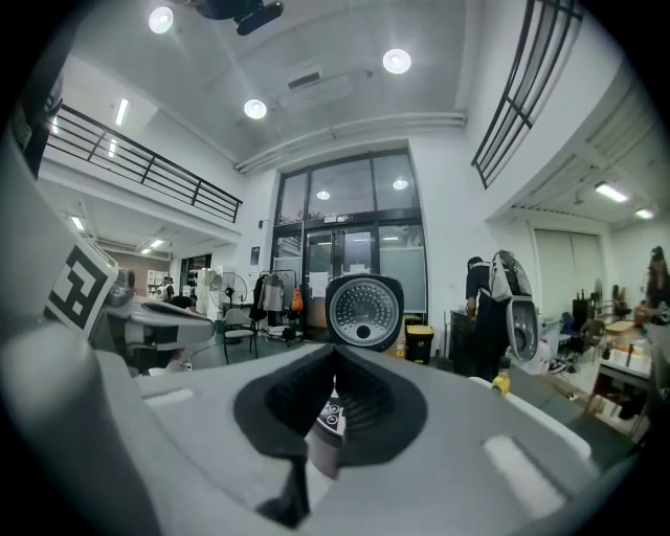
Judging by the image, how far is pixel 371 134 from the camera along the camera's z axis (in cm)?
307.4

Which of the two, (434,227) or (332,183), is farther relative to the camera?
(332,183)

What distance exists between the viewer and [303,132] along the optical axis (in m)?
3.256

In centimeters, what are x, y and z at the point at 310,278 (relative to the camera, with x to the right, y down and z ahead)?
(-58.1, 23.5, 343.1)

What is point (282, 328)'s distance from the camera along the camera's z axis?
3191mm

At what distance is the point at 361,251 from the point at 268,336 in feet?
8.792

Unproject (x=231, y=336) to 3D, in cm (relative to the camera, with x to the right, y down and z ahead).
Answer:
(-153.5, 100.0, 195.9)

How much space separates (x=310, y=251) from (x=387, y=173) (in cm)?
254.0

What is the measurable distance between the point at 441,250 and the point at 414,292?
2.950ft

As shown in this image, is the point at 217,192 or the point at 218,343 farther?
the point at 217,192

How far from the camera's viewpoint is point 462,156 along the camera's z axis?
238.9 centimetres

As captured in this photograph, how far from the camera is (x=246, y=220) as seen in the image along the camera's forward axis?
389.0 centimetres

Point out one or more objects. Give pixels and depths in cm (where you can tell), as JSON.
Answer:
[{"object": "lid", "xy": [364, 310], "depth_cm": 51.2}, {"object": "control panel", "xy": [331, 414]}]

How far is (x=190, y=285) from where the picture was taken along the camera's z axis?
4867 millimetres

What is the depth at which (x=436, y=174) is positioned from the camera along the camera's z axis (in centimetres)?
255.9

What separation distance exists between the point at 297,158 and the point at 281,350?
451.2cm

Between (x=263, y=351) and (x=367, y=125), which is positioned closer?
(x=263, y=351)

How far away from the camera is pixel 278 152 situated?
11.587 feet
